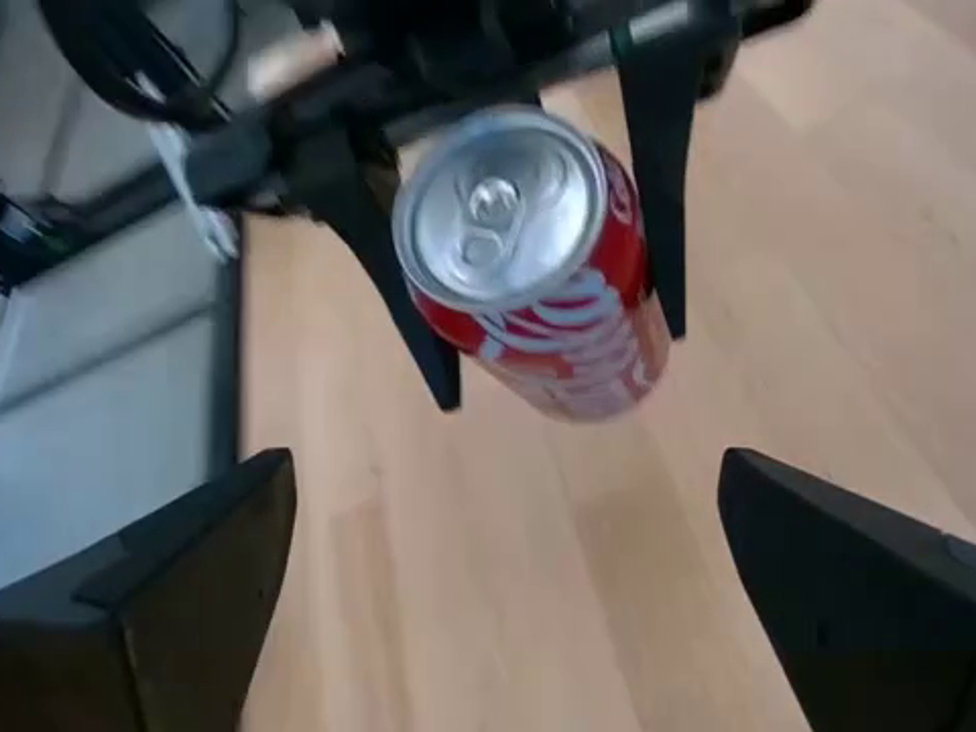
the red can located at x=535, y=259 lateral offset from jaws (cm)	right: 0.8
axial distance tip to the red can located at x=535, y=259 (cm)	6.4
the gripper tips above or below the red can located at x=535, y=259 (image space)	below
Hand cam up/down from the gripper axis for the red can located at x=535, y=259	up
